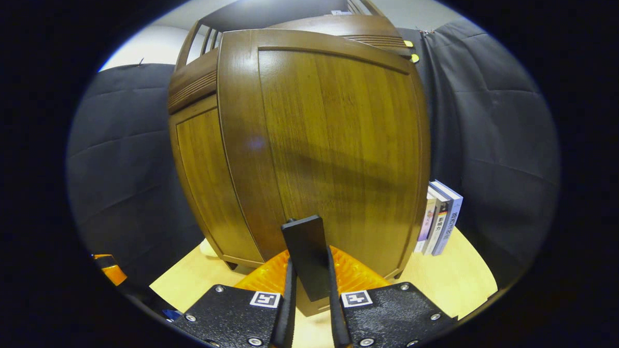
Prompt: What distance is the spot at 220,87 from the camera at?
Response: 0.111 m

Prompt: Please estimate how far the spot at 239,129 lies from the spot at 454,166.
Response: 1.006 m

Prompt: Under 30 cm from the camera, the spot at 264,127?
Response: yes

